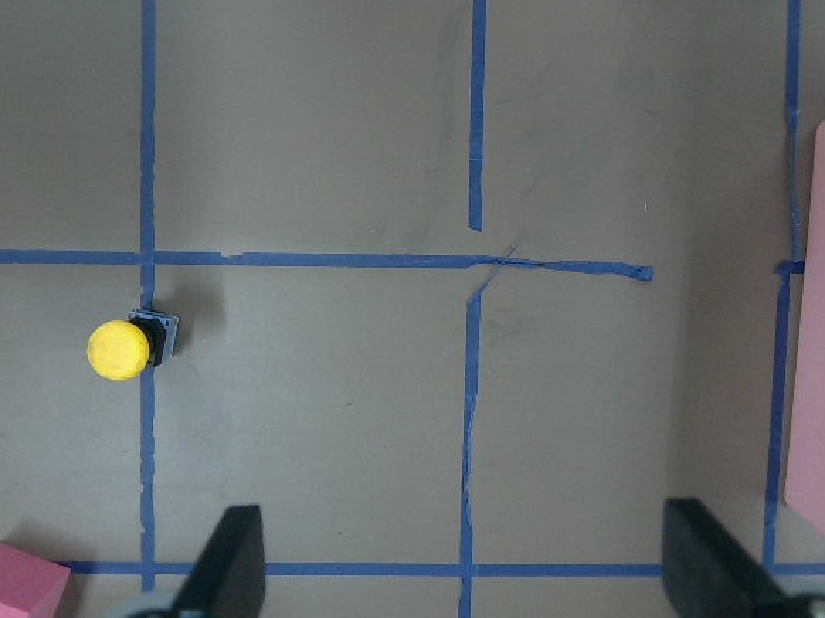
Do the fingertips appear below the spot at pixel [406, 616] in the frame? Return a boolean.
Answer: false
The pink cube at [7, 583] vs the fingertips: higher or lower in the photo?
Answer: lower
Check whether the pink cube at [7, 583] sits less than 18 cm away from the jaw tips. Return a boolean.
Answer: false
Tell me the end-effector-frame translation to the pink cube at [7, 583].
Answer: left 29.6 cm, down 18.5 cm, forward 27.7 cm
